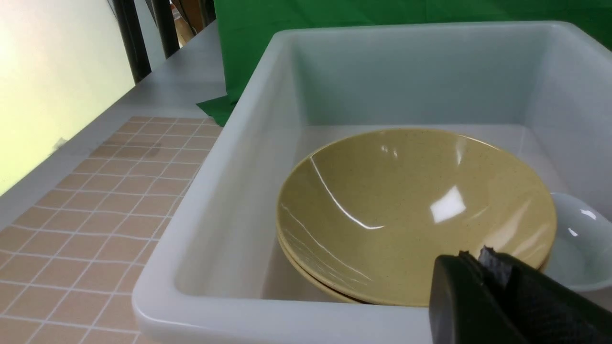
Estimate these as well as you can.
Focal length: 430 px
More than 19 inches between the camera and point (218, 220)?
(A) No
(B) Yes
(A)
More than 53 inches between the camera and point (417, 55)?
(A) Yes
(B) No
(B)
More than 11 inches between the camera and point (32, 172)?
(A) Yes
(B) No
(A)
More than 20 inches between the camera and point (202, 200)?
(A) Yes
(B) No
(B)
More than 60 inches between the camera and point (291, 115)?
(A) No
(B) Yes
(A)
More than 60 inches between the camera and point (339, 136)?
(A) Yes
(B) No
(B)
